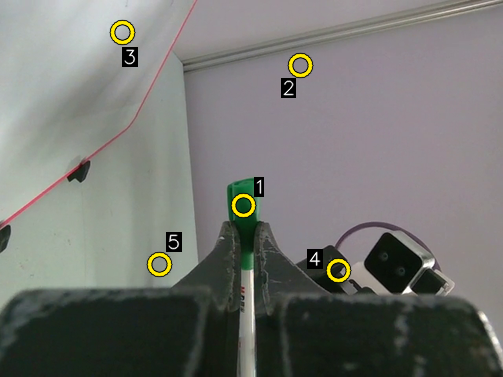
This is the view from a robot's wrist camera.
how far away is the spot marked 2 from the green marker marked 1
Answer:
Approximately 89.0 cm.
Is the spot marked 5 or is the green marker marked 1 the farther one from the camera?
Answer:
The spot marked 5 sits farther back.
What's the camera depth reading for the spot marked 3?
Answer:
Somewhere near 31.5 cm.
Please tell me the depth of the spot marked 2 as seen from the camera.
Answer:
Roughly 94.4 cm.
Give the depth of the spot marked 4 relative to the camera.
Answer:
Depth: 27.9 cm.
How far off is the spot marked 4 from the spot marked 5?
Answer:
Close to 47.9 cm.
